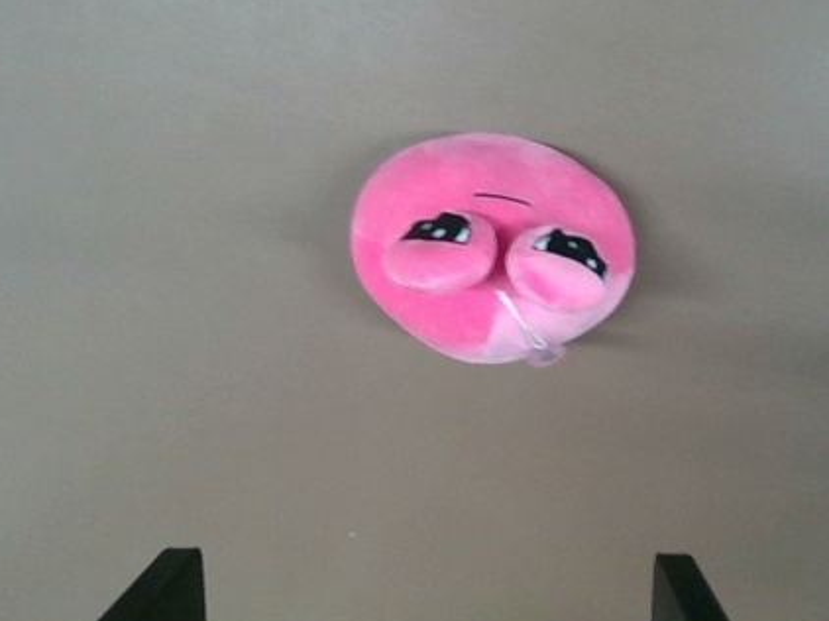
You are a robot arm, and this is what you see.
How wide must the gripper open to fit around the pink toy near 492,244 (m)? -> ~0.191 metres
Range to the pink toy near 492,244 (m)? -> ~0.416 metres
